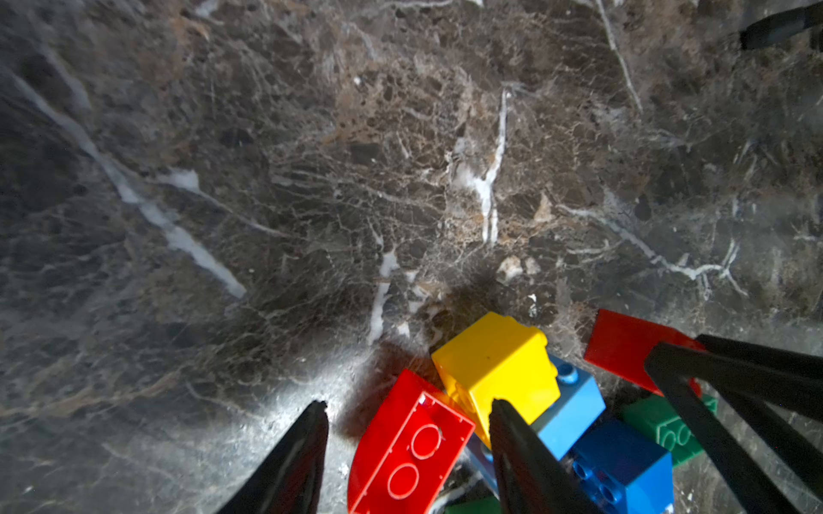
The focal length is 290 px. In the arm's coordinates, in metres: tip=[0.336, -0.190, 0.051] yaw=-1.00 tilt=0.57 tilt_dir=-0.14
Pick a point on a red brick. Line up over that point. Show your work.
Red brick: at (409, 444)
Where the gripper would land: (374, 368)
Gap right in the image: about 0.008 m
Gap up in the image: about -0.022 m
Image right, in the arm's axes = (cos(yaw), sin(yaw)) = (cos(-1.00), sin(-1.00)) = (0.540, -0.841)
Image up, in the arm's axes = (-sin(yaw), cos(yaw)) = (0.841, 0.540)
Move = gap right * image right + gap up * image up = 0.008 * (0.540, -0.841) + (-0.022) * (0.841, 0.540) = (-0.014, -0.019) m
Target = tip + move = (0.336, -0.190) + (-0.014, -0.019) = (0.322, -0.209) m
Length of the move = sqrt((-0.014)^2 + (-0.019)^2) = 0.024 m
Already lined up (within 0.02 m)? 0.024 >= 0.02, so no
